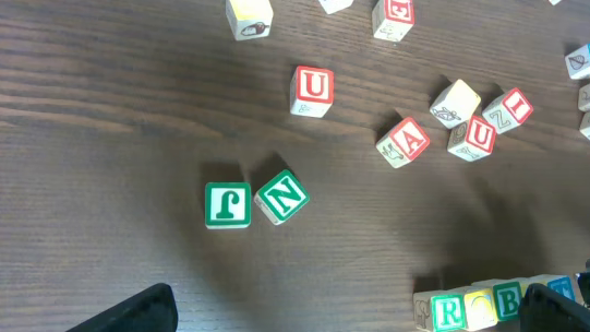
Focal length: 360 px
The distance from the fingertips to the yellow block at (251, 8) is 26.4 cm.
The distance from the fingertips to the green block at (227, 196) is 17.5 cm.
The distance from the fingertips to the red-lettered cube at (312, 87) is 22.1 cm.
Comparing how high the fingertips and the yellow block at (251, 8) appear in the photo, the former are lower.
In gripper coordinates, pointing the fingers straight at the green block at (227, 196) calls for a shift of 8.2 cm to the left and 4.8 cm down.
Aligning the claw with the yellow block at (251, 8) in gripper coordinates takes 7.5 cm to the left and 7.1 cm up.
